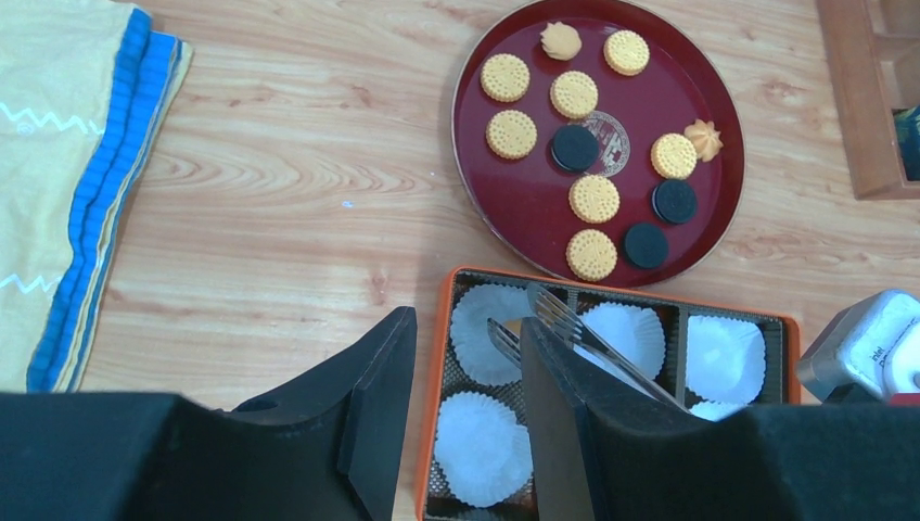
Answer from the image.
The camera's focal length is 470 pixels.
Q1. Tell me the along-axis distance from the gripper's tips to the golden cookie at (x=592, y=192). Report lengths in mm.
A1. 260mm

Q2. Tell me the along-axis distance from the gripper's tips to the black cookie at (x=576, y=149). Report lengths in mm.
A2. 296mm

Q3. Tell me the along-axis distance from the gripper's tips to the dark red plate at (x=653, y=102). Report lengths in mm.
A3. 365mm

Q4. I need to center on the dark red plate. Shift left or right?
A4. right

Q5. Does the black cookie at (x=576, y=149) lie on the left-hand or right-hand side of the gripper?
A5. right

